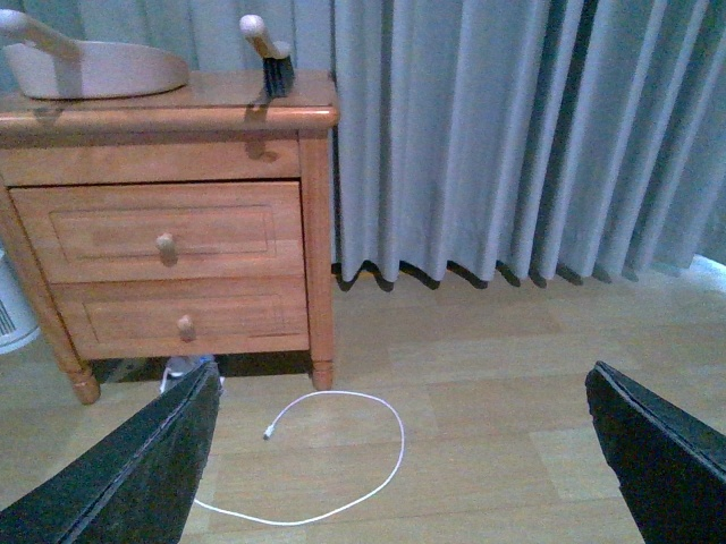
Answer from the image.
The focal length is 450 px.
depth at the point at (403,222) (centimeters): 102
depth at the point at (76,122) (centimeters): 55
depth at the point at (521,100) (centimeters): 85
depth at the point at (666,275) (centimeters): 113
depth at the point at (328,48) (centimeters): 84
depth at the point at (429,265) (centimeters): 106
